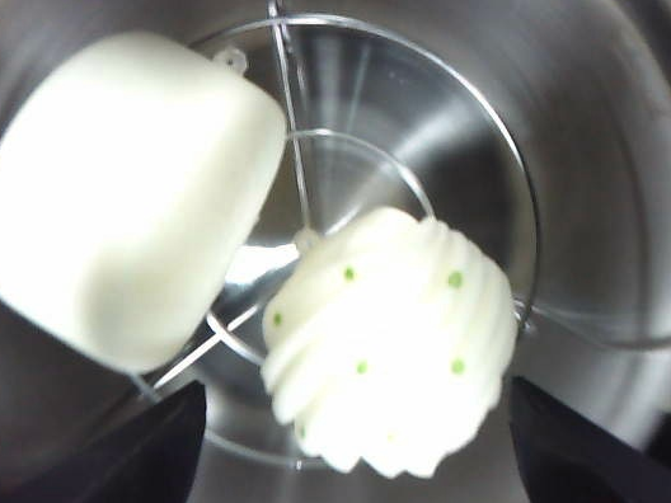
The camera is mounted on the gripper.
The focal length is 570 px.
Depth reading at the smooth cream loaf @ (x=126, y=197)? Answer: 3.9 inches
Depth reading at the surface at (x=70, y=296)? Answer: 3.9 inches
Depth reading at the surface at (x=78, y=343)? Answer: 4.2 inches
Depth reading at the surface at (x=26, y=17)? Answer: 4.8 inches
Depth reading at the surface at (x=651, y=76)? Answer: 4.7 inches
Depth reading at the surface at (x=26, y=88)? Answer: 5.0 inches
